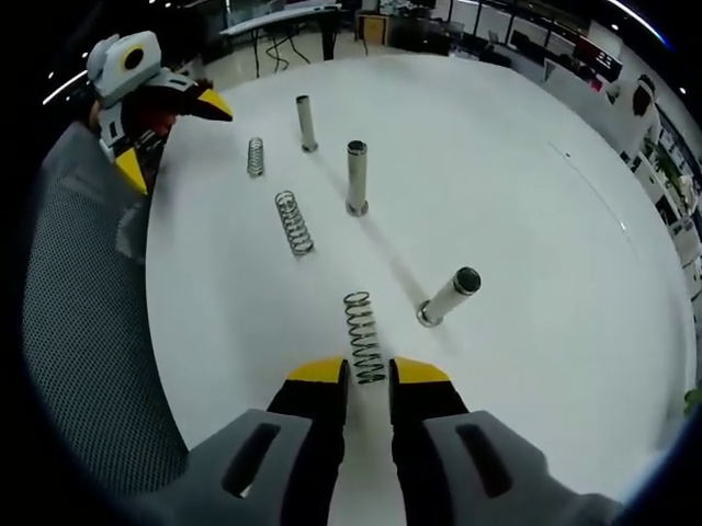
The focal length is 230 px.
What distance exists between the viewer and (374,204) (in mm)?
176

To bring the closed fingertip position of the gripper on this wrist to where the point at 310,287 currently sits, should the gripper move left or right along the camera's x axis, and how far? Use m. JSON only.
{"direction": "left", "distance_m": 0.035}

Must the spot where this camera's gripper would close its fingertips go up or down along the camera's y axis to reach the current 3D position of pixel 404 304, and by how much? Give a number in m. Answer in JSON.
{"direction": "up", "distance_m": 0.035}

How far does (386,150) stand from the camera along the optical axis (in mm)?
211

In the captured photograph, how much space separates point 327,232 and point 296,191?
5.2 centimetres

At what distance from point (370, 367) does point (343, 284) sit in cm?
5.4

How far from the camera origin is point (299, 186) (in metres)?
0.186

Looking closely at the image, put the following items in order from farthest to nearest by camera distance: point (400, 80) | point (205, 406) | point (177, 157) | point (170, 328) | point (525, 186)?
point (400, 80), point (177, 157), point (525, 186), point (170, 328), point (205, 406)

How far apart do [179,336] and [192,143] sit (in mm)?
278

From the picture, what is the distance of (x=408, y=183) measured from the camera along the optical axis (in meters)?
0.188

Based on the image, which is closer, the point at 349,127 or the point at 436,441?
the point at 436,441

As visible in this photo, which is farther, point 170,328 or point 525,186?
point 525,186

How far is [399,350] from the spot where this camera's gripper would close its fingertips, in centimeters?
2.2

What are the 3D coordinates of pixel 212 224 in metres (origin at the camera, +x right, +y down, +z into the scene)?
(-0.126, -0.031, 0.169)

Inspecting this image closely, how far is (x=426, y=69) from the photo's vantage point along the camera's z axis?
38.2 centimetres

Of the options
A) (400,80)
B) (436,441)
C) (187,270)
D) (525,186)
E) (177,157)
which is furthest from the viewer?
(400,80)

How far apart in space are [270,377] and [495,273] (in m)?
0.165

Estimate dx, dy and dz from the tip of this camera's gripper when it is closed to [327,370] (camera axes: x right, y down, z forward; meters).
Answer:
(-0.019, -0.012, -0.029)

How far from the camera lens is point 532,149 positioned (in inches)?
9.53

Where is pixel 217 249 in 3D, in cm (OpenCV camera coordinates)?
(-11.0, -0.9, 15.7)

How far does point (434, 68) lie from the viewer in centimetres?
39.7

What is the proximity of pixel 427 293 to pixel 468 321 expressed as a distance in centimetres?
3.4

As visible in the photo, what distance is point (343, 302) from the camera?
14.0cm

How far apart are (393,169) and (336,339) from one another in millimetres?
151

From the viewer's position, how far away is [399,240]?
0.161 meters

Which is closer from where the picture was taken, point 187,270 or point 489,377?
point 489,377

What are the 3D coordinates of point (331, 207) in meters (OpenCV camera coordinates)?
(-0.021, -0.041, 0.174)
